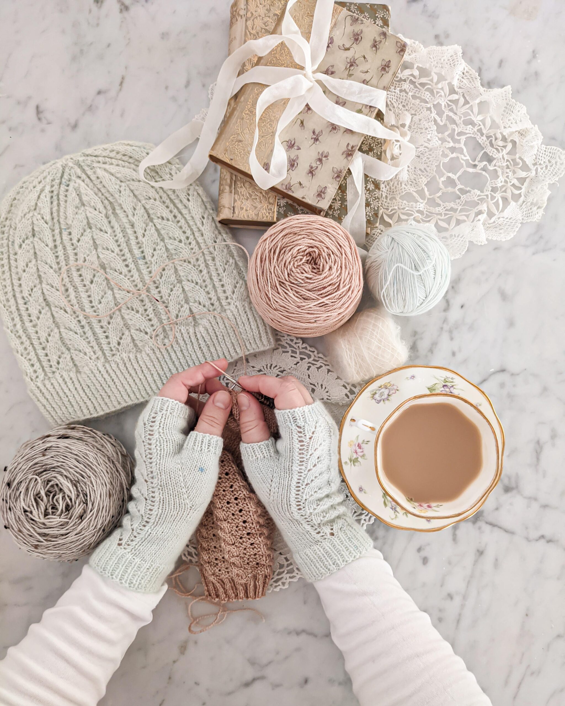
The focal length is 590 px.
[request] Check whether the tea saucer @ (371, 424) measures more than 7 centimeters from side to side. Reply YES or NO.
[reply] YES
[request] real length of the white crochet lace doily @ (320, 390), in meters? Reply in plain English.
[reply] The object referred to as the white crochet lace doily @ (320, 390) is roughly 0.23 meters long.
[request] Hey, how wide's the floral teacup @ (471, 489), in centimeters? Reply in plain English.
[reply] Edge to edge, the floral teacup @ (471, 489) spans 10 centimeters.
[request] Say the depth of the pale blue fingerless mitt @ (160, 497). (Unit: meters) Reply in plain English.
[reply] The pale blue fingerless mitt @ (160, 497) has a depth from the camera of 0.49 meters.
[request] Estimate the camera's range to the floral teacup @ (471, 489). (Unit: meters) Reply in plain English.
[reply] Seen from the camera, the floral teacup @ (471, 489) lies at a depth of 0.47 meters.
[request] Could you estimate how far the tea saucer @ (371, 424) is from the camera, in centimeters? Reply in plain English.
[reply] The depth of the tea saucer @ (371, 424) is 49 centimeters.
